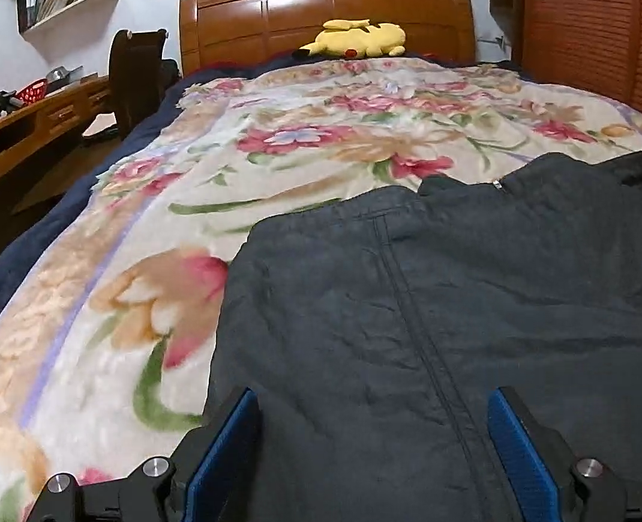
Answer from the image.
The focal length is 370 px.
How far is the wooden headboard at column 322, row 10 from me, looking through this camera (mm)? 1413
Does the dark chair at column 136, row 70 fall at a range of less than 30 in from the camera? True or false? False
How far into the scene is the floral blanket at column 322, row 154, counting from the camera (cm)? 51
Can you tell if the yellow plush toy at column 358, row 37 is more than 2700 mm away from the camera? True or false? False
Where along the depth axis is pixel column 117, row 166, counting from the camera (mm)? 658
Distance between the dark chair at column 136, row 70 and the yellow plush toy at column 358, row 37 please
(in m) 0.86
